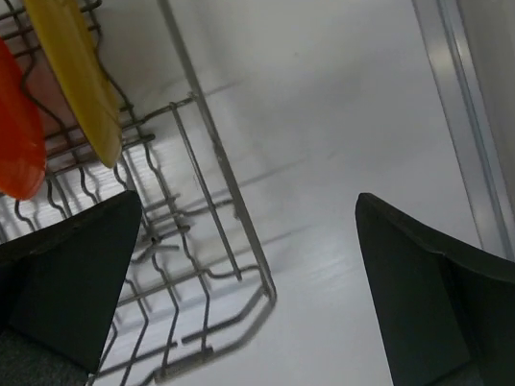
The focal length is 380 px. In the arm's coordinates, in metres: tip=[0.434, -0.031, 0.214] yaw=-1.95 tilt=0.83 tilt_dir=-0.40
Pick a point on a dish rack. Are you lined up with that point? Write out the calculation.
Dish rack: pixel (168, 332)
Spot straight below the gripper: (252, 165)
Gap right in the picture ≈ -0.078 m
Gap up in the picture ≈ -0.154 m
Picture right, in the arm's axes = (cos(yaw), sin(yaw)) = (cos(-1.95), sin(-1.95)) = (-0.370, -0.929)
Picture up, in the arm's axes = (-sin(yaw), cos(yaw)) = (0.929, -0.370)
Move = gap right × picture right + gap up × picture up = -0.078 × (-0.370, -0.929) + (-0.154) × (0.929, -0.370) = (-0.114, 0.129) m
New position = tip + move = (0.434, -0.031) + (-0.114, 0.129) = (0.320, 0.098) m
Length of the move = √((-0.114)² + 0.129²) = 0.172 m
Lined up (within 0.02 m)? 0.172 ≥ 0.02, so no
